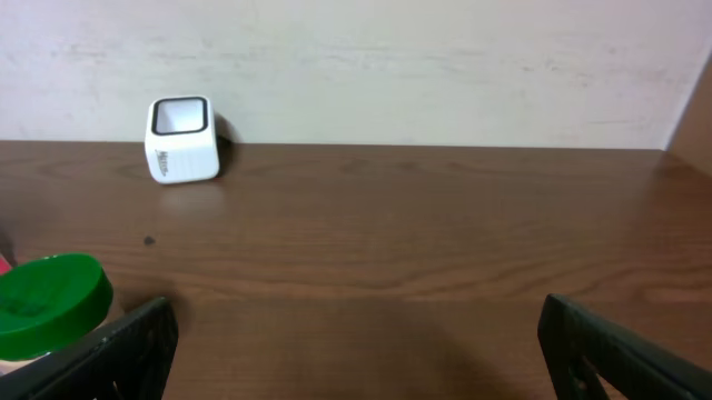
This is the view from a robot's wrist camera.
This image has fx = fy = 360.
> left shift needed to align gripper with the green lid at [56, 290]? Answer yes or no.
Yes.
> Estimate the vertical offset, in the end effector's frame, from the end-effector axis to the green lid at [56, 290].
Down 6.5 cm.
